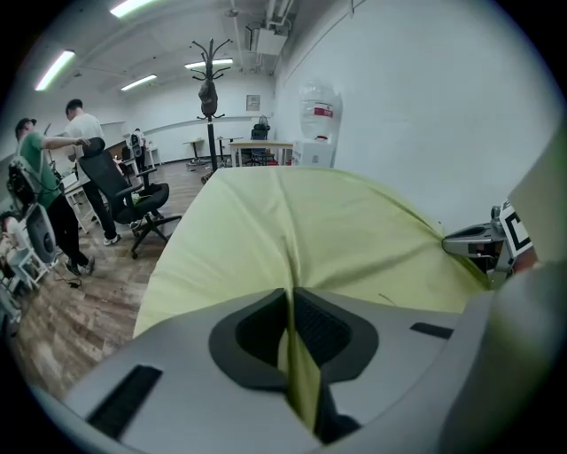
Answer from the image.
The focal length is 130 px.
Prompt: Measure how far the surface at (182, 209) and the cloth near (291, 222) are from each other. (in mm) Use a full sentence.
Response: Taking depth into account, the surface at (182, 209) and the cloth near (291, 222) are 1951 mm apart.

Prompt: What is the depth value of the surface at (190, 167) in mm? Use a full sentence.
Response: From where the picture was taken, the surface at (190, 167) is about 3322 mm away.

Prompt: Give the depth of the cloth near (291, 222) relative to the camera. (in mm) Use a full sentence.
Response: The photo places the cloth near (291, 222) at a depth of 179 mm.

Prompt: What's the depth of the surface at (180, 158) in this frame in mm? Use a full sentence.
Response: The distance between the camera and the surface at (180, 158) comes out to 3987 mm.

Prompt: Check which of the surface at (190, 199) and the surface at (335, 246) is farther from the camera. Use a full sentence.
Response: Of the surface at (190, 199) and the surface at (335, 246), the more remote from the camera is the surface at (190, 199).

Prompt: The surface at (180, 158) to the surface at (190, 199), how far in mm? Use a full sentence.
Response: The Euclidean distance from the surface at (180, 158) to the surface at (190, 199) measures 3942 mm.

